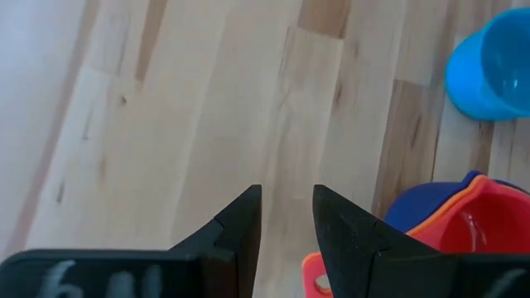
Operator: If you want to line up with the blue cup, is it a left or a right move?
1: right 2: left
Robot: 1
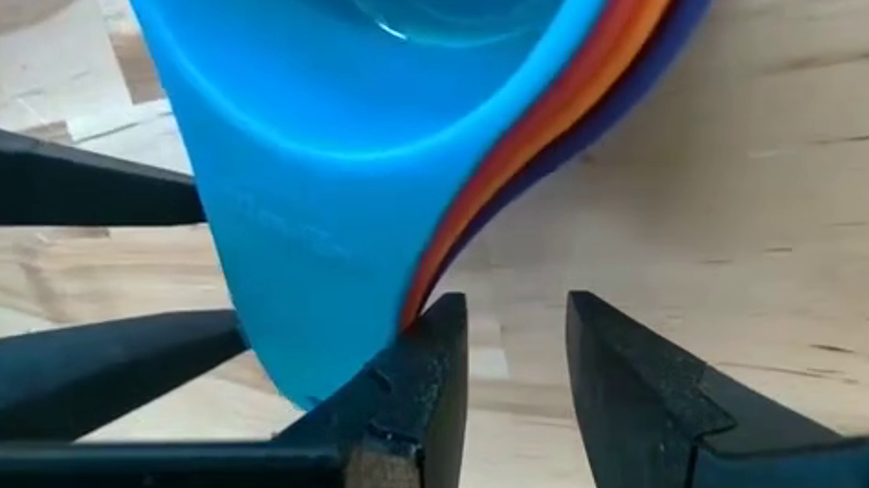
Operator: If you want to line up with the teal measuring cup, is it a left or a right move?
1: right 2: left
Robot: 2
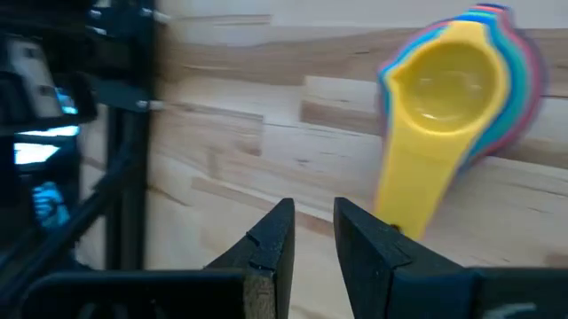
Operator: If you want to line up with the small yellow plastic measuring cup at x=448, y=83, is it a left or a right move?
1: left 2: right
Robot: 2
